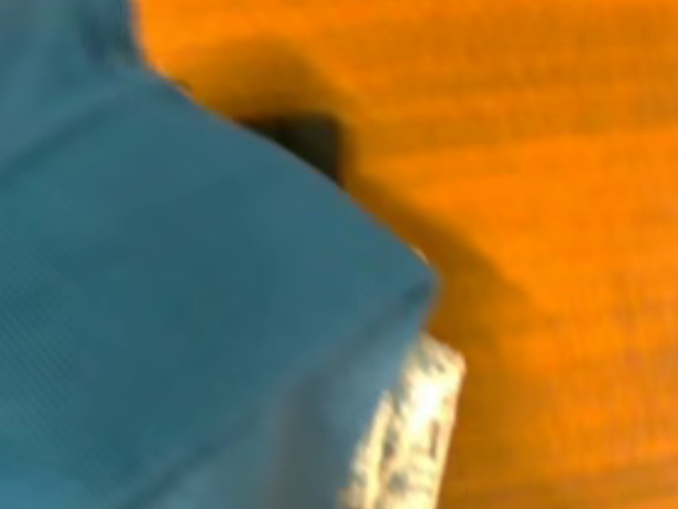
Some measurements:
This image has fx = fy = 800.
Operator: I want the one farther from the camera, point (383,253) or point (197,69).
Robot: That's point (197,69).
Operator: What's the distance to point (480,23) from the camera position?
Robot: The depth is 31.5 cm.
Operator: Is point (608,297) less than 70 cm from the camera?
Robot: Yes.
